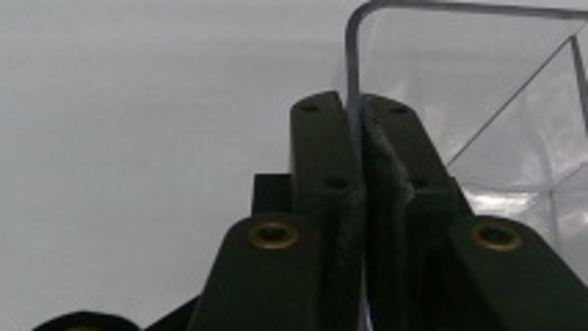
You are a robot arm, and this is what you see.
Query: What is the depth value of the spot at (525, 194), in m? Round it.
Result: Roughly 0.21 meters from the viewpoint.
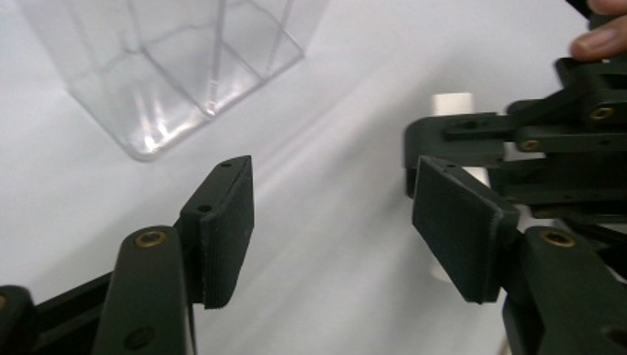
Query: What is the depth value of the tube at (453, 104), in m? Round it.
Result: Roughly 0.17 meters from the viewpoint.
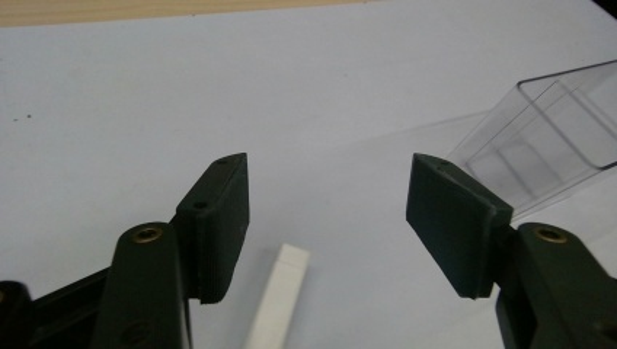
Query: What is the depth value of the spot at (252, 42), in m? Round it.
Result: Roughly 0.30 meters from the viewpoint.
